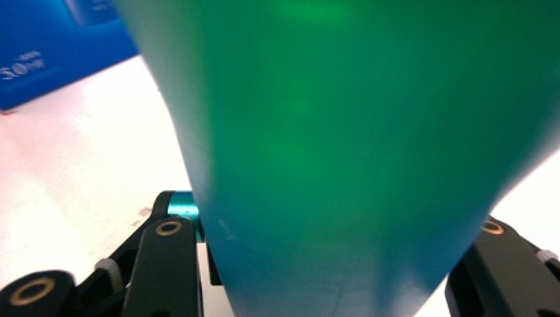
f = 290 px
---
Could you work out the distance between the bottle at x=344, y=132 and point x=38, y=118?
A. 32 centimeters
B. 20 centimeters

A.

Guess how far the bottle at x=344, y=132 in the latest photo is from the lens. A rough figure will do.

4 centimeters

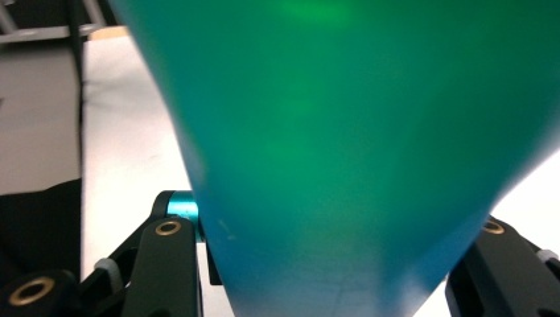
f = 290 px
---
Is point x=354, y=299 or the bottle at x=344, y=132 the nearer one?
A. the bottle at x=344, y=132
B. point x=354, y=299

A.

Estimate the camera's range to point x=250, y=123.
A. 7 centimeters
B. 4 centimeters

B.

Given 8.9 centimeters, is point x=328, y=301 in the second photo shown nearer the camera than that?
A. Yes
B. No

A.

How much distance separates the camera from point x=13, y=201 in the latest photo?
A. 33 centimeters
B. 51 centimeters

A.

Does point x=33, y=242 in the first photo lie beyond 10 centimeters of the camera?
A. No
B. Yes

B.

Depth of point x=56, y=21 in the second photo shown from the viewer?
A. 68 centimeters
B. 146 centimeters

B.

